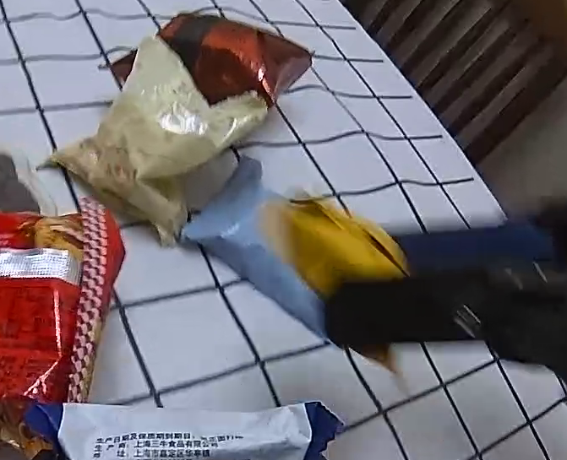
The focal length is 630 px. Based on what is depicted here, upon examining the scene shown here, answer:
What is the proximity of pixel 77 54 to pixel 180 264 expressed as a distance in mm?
140

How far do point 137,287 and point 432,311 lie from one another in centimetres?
15.7

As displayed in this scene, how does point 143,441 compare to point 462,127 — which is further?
point 462,127

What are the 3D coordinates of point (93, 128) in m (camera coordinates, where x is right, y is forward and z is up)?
(-0.090, 0.292, 0.050)

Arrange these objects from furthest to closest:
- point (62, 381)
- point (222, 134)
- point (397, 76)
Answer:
point (397, 76), point (222, 134), point (62, 381)

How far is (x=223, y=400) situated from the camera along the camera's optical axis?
235mm

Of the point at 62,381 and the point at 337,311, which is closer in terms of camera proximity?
the point at 337,311

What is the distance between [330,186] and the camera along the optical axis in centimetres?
34.2

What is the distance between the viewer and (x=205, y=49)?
27.5 centimetres

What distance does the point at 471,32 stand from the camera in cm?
102.0

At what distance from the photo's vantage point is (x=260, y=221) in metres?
0.275

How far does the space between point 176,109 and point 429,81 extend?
0.929 meters

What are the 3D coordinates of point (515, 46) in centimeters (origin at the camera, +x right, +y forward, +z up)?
(38.8, 96.6, 30.7)

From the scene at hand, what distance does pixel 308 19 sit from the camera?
45.6 cm

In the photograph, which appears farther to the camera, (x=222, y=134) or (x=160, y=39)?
(x=160, y=39)

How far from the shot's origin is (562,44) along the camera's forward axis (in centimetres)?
85.3

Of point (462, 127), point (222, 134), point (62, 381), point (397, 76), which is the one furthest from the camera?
point (462, 127)

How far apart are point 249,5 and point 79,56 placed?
0.155 metres

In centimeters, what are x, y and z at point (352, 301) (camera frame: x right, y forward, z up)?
(1.5, 13.8, -1.5)

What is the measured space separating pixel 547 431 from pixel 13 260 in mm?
281

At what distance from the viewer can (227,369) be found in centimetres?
24.4

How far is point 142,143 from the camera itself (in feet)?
0.800

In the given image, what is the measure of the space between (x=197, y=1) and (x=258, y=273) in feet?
0.709
